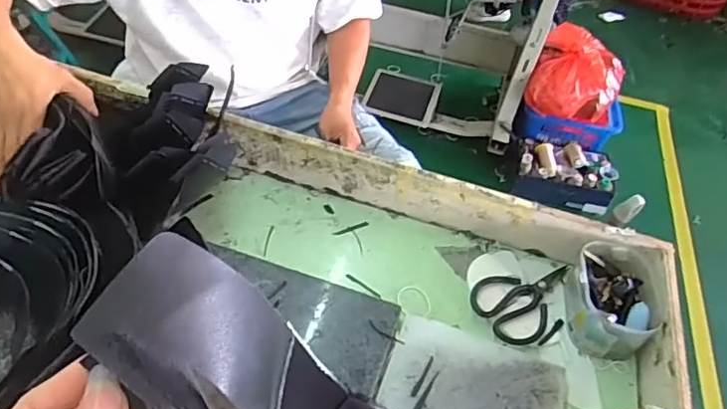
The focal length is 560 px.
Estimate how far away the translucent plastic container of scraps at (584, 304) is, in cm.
72.0
